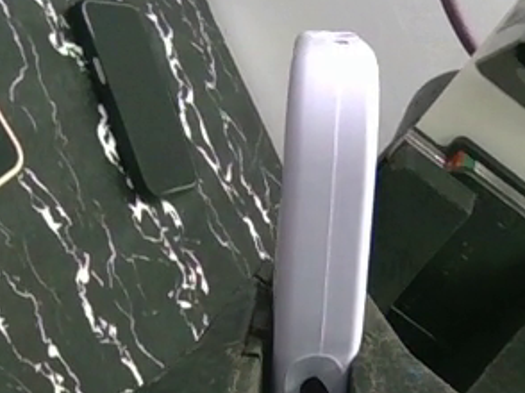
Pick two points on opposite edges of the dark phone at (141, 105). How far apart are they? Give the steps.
Real size ~ 14.9 cm
Edges: (101, 0), (175, 192)
Size in pixels = sqrt((175 - 101)**2 + (192 - 0)**2) = 206 px
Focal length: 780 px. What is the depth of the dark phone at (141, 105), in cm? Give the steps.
Distance from the camera = focal length * real size / size in pixels = 780 * 14.9 / 206 = 56.4 cm
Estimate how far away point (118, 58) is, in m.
0.56
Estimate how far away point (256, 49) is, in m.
0.77
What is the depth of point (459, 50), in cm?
72.8
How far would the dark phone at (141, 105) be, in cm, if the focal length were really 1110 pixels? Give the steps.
Distance from the camera = focal length * real size / size in pixels = 1110 * 14.9 / 206 = 80.3 cm
